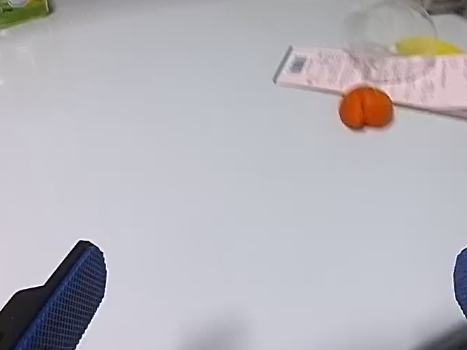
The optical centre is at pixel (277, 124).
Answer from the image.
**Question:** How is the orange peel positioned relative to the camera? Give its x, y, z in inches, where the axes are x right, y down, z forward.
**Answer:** (2.5, -0.4, 12.6)

